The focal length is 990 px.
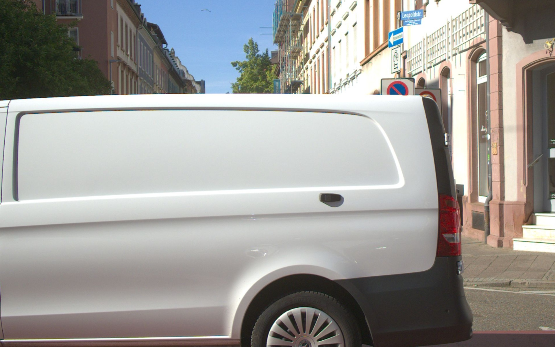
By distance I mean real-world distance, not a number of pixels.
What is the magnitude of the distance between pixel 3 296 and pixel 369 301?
2263 millimetres

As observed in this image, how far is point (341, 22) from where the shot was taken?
4471 centimetres

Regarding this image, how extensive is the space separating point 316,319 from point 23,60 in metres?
23.6

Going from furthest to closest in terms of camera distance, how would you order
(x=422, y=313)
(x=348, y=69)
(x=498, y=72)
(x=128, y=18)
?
(x=128, y=18) > (x=348, y=69) > (x=498, y=72) > (x=422, y=313)

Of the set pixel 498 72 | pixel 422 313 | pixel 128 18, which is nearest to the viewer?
pixel 422 313

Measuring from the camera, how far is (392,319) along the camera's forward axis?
230 inches

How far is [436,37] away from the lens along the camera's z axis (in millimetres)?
22247

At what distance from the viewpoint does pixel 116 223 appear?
603cm

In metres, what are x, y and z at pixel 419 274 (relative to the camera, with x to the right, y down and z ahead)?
(0.85, 0.61, 5.84)

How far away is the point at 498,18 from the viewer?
16.9 metres

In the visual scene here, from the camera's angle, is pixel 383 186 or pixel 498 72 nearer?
pixel 383 186

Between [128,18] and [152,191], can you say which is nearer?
[152,191]

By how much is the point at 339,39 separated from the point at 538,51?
3010 centimetres

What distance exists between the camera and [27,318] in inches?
242

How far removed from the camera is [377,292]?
19.9 feet

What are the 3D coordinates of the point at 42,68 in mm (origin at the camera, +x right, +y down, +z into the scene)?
(-6746, -2927, 28699)

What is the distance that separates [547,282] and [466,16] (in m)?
8.58

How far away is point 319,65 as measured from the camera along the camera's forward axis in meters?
59.1

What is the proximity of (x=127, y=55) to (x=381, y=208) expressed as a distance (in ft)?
178

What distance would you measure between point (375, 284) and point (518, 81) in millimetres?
11030

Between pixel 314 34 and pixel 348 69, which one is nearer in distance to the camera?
pixel 348 69

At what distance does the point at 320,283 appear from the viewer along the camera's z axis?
19.3 feet

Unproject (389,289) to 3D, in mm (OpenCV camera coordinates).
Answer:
(679, 704, 5888)
